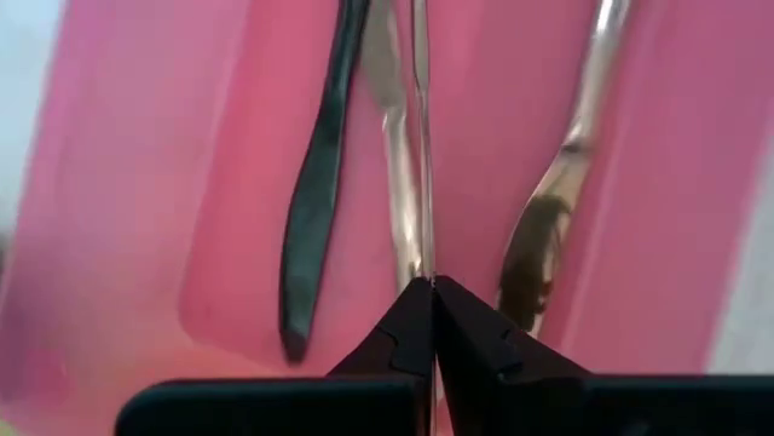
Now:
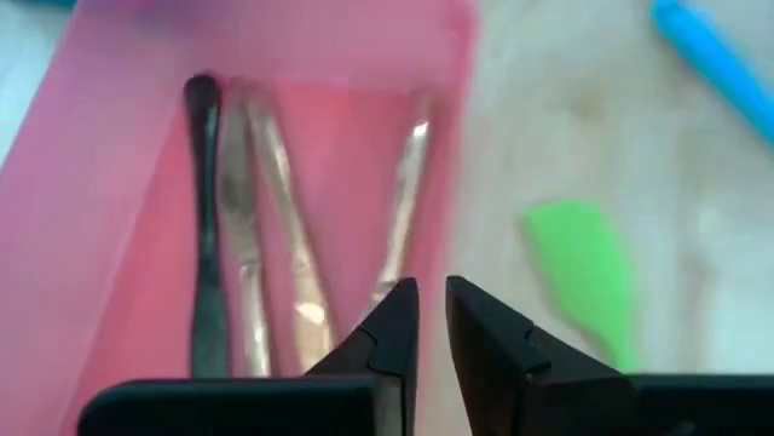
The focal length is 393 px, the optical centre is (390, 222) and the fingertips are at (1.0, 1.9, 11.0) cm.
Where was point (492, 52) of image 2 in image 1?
out of view
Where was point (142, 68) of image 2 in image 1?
out of view
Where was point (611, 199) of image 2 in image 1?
out of view
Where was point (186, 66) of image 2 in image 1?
out of view
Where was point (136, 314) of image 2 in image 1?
[247, 168]
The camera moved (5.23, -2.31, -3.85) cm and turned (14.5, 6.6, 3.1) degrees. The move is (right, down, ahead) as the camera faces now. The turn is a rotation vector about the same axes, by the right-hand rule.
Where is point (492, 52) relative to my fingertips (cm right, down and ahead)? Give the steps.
Match in image 1: out of view, so can't triangulate
Estimated depth ≈ 23.1 cm
Right of the camera = (x − centre x) × depth / focal length = (492 − 390) × 23.1 / 393 = 6.0 cm
Down from the camera = (y − centre y) × depth / focal length = (52 − 222) × 23.1 / 393 = -10.0 cm
Offset = (right, down, depth) − fingertips = (6.0, -10.0, 23.1) − (1.0, 1.9, 11.0) = (5.0, -11.9, 12.1) cm
Between the fingers? no
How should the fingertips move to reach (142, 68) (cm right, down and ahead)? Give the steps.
Match in image 1: out of view, so can't triangulate
Estimated depth ≈ 21.6 cm
Right of the camera ≈ -13.8 cm
Down from the camera ≈ -8.6 cm
Offset = (right, down, depth) − fingertips = (-13.8, -8.6, 21.6) − (1.0, 1.9, 11.0) = (-14.8, -10.5, 10.6) cm
Between the fingers? no
